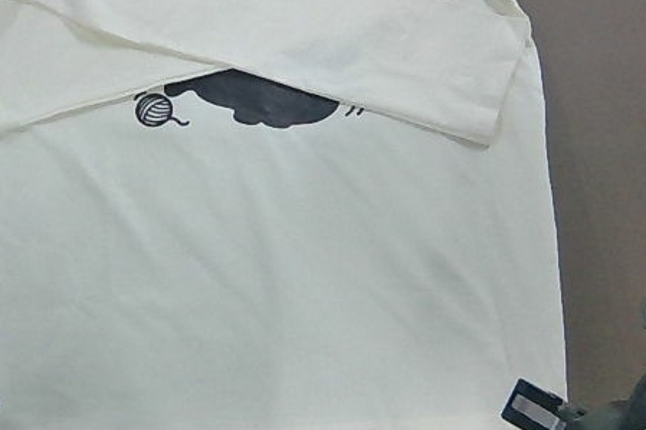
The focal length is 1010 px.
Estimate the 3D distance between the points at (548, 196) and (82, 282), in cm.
37.6
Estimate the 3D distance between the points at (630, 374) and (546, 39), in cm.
28.6
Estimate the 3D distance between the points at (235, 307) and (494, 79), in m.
0.291
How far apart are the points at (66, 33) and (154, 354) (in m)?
0.287
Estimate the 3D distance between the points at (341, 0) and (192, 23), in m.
0.132
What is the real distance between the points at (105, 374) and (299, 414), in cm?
15.2
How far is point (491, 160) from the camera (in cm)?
83.4
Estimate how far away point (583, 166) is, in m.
0.841
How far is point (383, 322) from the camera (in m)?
0.792
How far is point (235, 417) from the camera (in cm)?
76.5
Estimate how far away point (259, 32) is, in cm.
87.0
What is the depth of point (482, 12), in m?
0.888
